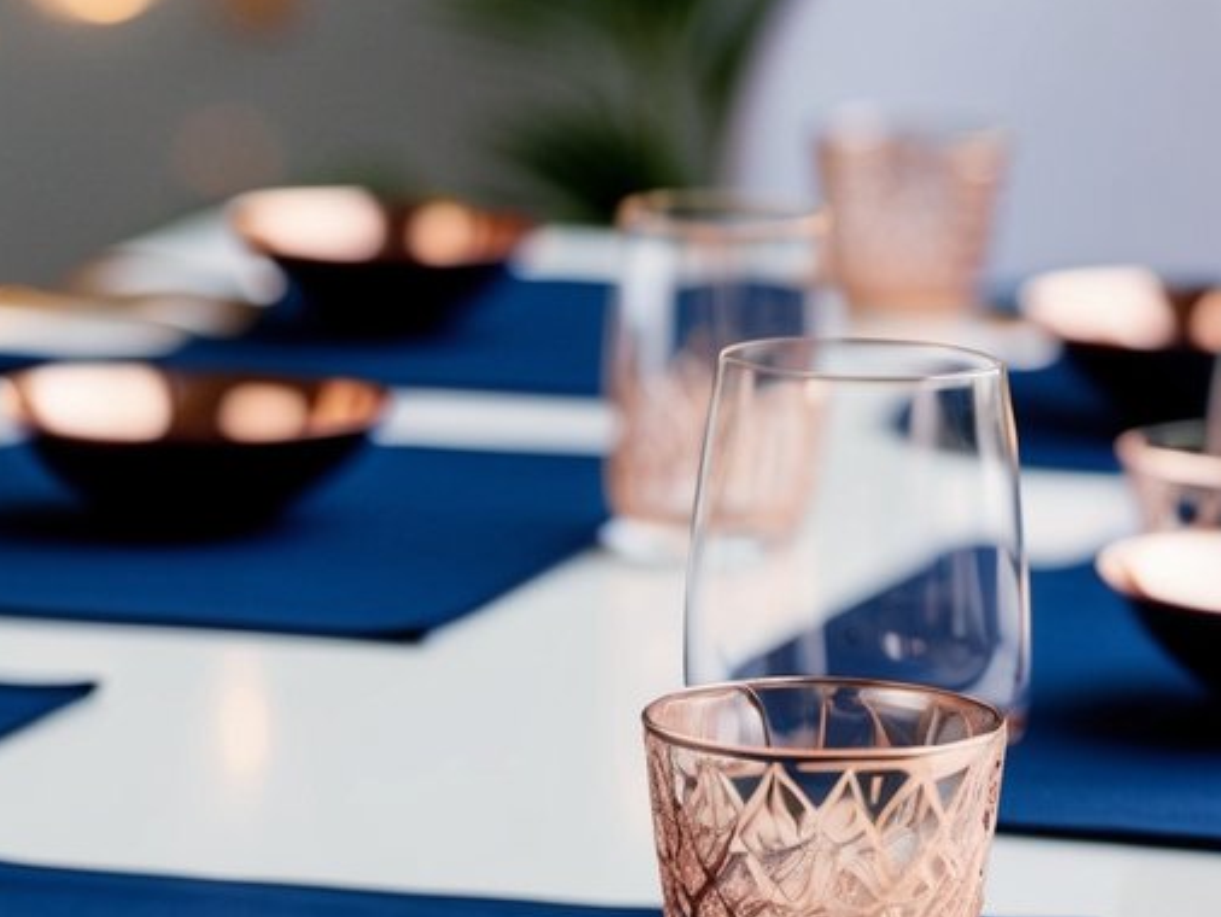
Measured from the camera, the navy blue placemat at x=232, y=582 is 203 cm away.
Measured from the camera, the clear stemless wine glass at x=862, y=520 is 170 cm away.
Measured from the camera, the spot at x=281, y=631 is 196 cm away.
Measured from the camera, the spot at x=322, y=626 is 196 cm away.
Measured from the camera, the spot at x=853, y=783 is 146 cm away.
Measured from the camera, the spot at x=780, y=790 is 147 cm away.
